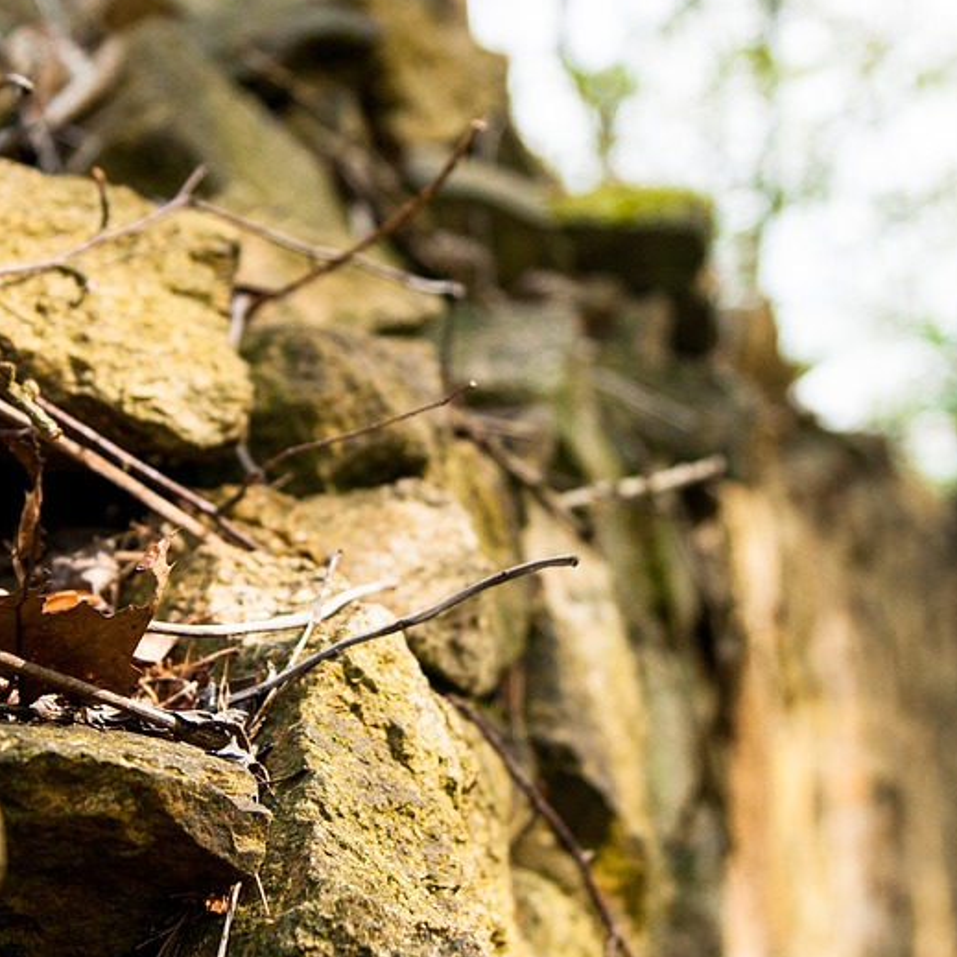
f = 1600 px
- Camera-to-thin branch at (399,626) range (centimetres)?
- 64.4 cm
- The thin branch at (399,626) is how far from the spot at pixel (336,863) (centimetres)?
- 10.3 cm
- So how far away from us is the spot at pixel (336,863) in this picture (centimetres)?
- 59.2 cm
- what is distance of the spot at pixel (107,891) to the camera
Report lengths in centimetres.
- 57.1 cm
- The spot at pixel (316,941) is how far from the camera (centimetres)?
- 56.8 cm
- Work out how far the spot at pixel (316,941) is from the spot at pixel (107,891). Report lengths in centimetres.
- 7.6 cm
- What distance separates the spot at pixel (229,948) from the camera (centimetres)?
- 57.2 cm
